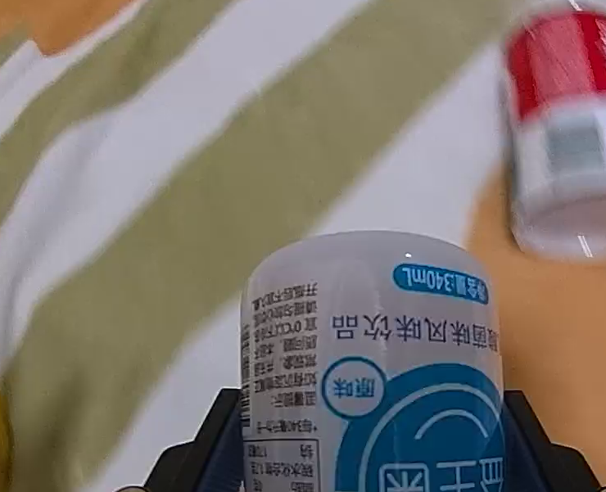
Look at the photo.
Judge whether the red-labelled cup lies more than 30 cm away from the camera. no
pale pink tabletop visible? no
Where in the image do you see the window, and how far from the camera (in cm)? There isn't a window in this view.
